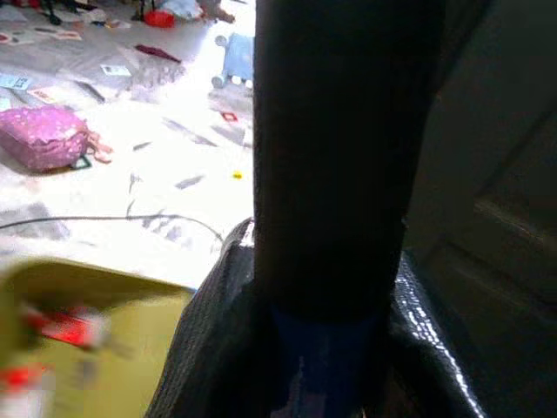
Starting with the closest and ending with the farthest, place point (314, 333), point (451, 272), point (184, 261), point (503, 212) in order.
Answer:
point (314, 333) → point (503, 212) → point (451, 272) → point (184, 261)

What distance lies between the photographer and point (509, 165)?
47.6 centimetres

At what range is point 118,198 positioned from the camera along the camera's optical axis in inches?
47.21

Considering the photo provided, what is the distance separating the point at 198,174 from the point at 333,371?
4.569ft

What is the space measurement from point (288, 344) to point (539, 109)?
512 mm

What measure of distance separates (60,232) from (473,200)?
1.055m

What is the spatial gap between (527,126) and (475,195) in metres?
0.113

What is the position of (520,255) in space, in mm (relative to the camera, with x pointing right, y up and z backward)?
(359, -75, -515)

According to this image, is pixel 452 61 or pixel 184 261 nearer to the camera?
pixel 452 61

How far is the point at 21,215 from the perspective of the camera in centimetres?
104.2

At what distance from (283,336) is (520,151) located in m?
0.520

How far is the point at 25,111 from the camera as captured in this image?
1.213 meters

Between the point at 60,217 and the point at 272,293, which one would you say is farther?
the point at 60,217

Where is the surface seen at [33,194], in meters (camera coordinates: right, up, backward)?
(-0.757, 0.030, -1.116)

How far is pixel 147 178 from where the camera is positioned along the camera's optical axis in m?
1.320

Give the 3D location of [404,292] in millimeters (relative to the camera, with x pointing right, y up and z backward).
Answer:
(23, -16, -63)

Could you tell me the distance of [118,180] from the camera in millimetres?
1267

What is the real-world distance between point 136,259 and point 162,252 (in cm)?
7.6

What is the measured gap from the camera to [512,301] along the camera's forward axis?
552mm

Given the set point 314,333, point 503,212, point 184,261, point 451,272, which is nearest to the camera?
point 314,333

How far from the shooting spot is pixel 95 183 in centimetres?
122.5

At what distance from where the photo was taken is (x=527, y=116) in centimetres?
44.4

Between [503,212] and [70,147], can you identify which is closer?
[503,212]
